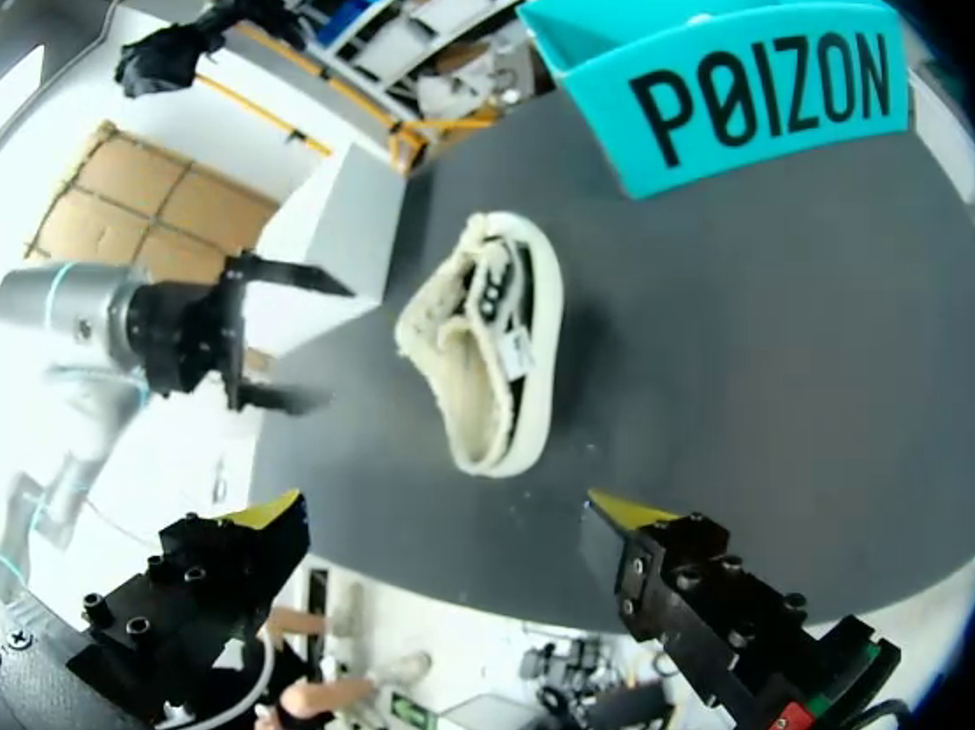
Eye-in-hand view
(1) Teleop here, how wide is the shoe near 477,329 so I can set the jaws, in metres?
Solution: around 0.134 m
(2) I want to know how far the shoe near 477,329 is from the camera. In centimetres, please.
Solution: around 26.9 cm
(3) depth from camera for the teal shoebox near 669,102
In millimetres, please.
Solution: around 196 mm
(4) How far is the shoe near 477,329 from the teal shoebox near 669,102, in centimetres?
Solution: around 24.7 cm
